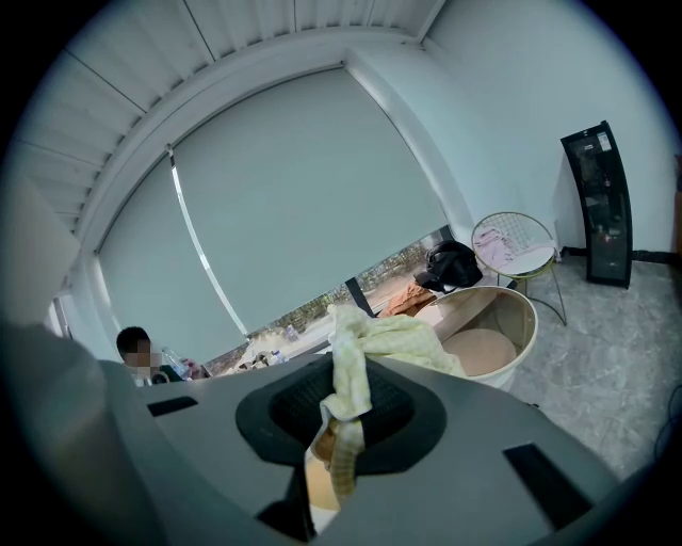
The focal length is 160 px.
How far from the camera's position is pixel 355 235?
1.043m

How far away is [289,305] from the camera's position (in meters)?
1.041

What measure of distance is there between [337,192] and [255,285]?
829mm

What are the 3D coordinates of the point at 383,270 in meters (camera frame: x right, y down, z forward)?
(0.357, -0.041, 1.449)

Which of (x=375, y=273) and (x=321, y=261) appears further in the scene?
(x=375, y=273)

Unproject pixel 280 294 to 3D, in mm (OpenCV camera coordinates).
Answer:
(-422, 134, 1027)

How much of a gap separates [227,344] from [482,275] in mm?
1898

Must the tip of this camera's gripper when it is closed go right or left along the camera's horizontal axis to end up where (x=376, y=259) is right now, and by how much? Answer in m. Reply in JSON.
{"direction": "right", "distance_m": 0.228}

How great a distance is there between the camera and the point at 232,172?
2.939ft

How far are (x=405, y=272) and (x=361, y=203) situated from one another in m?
0.772

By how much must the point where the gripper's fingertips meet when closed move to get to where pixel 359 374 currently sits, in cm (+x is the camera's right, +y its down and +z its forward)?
(1.7, 1.0, -1.4)

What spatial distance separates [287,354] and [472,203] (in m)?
1.865

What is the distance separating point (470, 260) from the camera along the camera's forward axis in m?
0.901

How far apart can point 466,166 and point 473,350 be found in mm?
1231

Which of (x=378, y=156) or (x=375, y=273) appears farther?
(x=375, y=273)

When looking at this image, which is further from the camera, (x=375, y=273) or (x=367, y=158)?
(x=375, y=273)

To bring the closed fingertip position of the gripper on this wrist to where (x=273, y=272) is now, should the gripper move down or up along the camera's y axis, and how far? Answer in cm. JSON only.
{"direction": "up", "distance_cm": 6.8}

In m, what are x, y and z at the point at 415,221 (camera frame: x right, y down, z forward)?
(0.515, -0.390, 1.083)

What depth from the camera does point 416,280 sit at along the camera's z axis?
1.121 m

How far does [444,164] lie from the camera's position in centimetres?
88.2

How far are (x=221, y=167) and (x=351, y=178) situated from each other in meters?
0.964

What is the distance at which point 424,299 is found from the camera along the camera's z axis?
3.153ft

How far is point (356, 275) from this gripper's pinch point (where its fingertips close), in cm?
97.7

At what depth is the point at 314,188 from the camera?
0.982m

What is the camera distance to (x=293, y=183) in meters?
0.962
